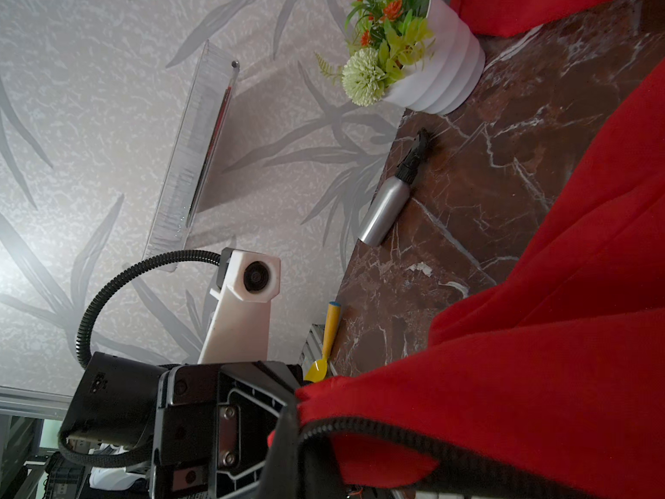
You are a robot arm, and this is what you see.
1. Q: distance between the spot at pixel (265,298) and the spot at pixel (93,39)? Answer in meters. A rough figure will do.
Around 0.58 meters.
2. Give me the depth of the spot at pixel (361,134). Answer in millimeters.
Around 647 millimeters.
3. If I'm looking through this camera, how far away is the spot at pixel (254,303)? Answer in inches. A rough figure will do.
Roughly 8 inches.
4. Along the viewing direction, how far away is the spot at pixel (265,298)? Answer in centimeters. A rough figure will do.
Estimated at 20 centimeters.
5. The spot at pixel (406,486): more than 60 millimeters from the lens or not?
yep
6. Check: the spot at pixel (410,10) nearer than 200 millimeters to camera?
nope
